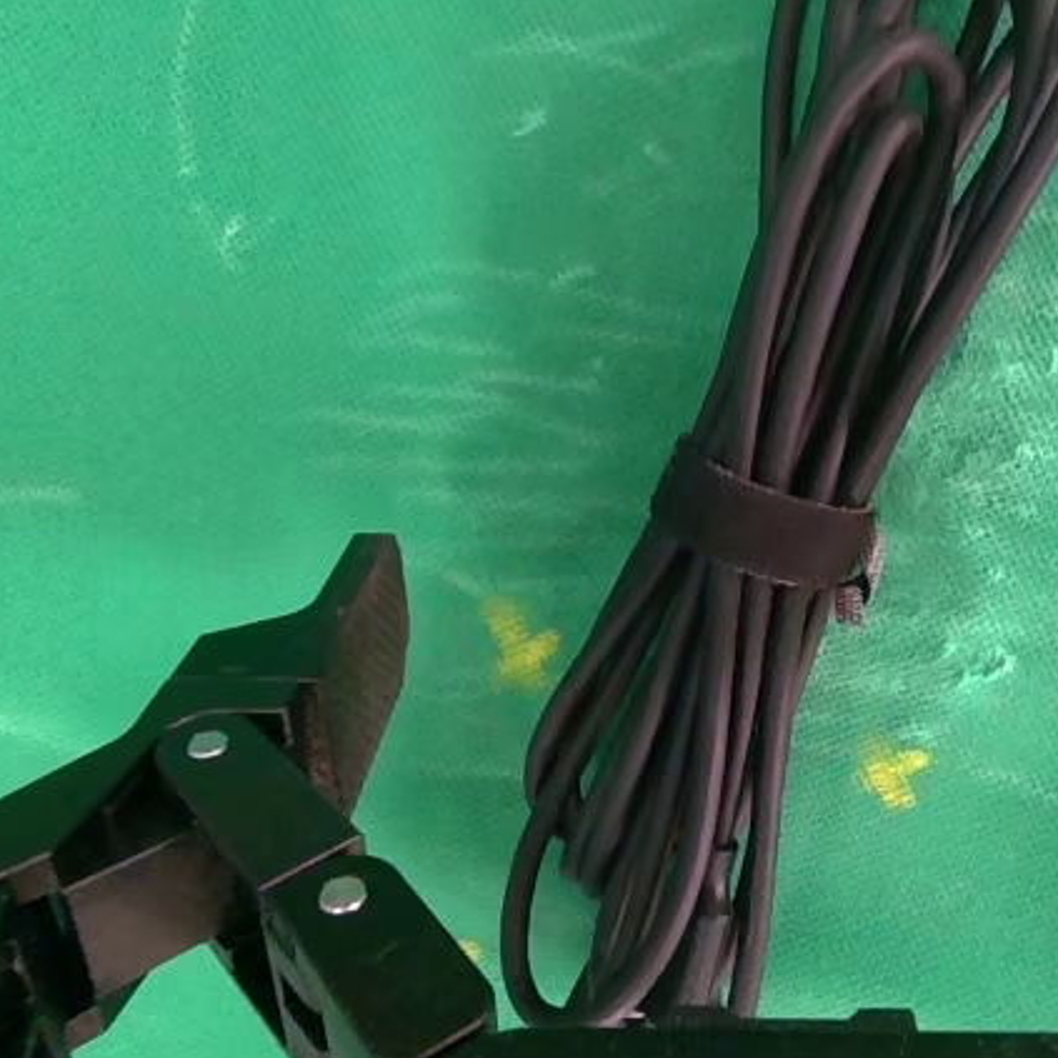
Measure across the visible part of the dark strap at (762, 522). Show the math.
Physical size ≈ 2.9 cm
Edges: (661, 483), (866, 563)
Size in pixels = √((866 − 661)² + (563 − 483)²) = 220 px
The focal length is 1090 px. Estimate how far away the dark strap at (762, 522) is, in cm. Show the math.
Depth = focal length × physical size / size in pixels = 1090 × 2.9 / 220 = 14.4 cm
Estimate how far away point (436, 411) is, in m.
0.17
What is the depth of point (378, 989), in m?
0.08
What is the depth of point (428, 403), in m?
0.17
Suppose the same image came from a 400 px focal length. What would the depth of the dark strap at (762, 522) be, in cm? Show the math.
Depth = focal length × physical size / size in pixels = 400 × 2.9 / 220 = 5.3 cm
